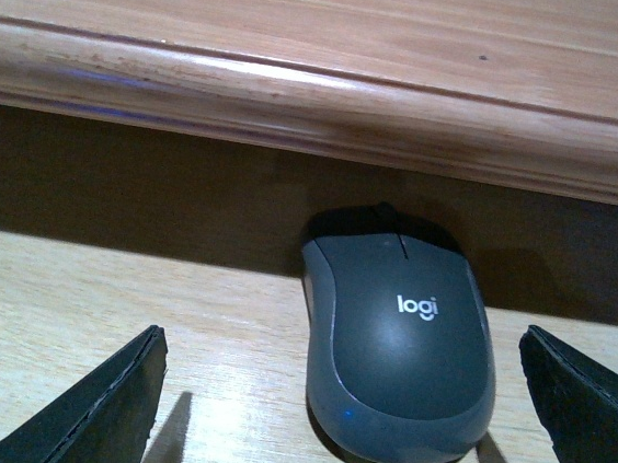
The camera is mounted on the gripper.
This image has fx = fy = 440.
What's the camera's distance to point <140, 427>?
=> In this image, the depth of point <140, 427> is roughly 8.7 cm.
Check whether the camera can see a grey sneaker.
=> no
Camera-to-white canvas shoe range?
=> No white canvas shoe in view, so I can't say.
